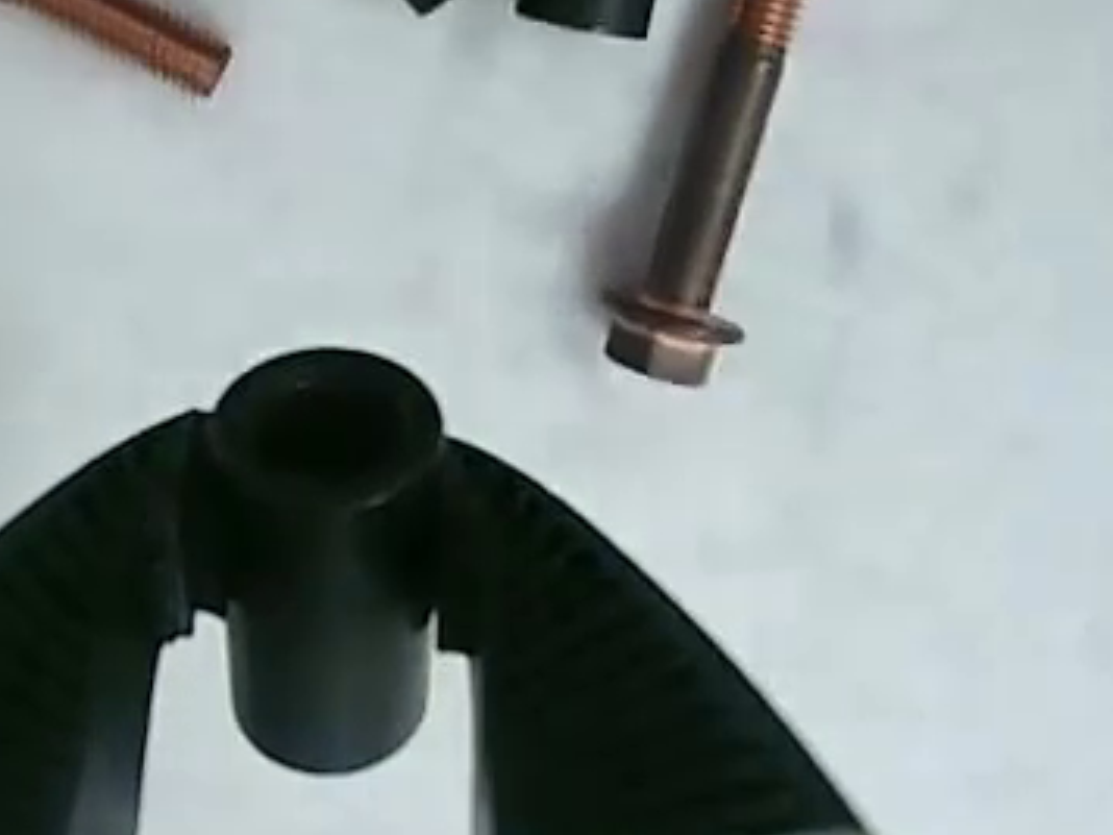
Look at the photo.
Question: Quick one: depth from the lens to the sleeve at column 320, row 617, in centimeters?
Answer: 12.2cm.

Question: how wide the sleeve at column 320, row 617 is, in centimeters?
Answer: 1.7cm.

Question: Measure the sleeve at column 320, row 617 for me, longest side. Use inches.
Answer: 1.6in.

